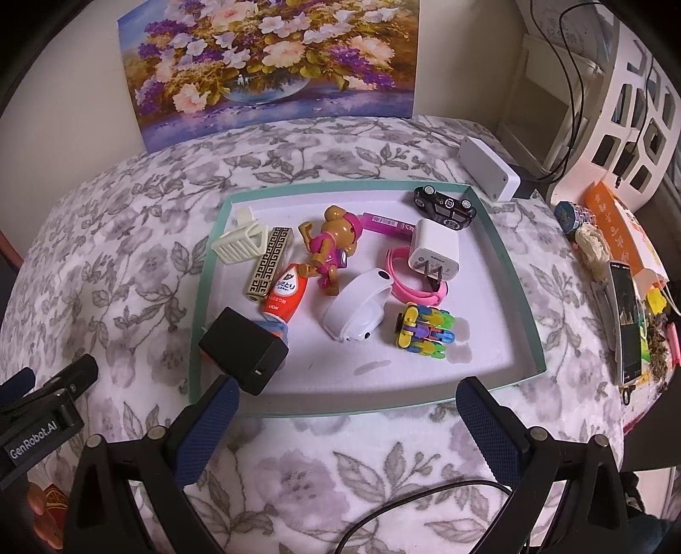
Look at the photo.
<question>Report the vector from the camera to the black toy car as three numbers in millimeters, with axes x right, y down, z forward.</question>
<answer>(109, -101, 256)</answer>
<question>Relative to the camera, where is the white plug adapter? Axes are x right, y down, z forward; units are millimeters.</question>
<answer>(71, -39, 196)</answer>
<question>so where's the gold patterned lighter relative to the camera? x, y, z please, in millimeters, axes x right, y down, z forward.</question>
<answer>(-68, -31, 231)</answer>
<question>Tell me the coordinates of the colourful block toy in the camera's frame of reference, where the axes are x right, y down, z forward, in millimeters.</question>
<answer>(57, 25, 182)</answer>
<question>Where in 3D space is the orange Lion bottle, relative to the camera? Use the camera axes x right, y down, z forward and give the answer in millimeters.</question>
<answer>(-51, -3, 211)</answer>
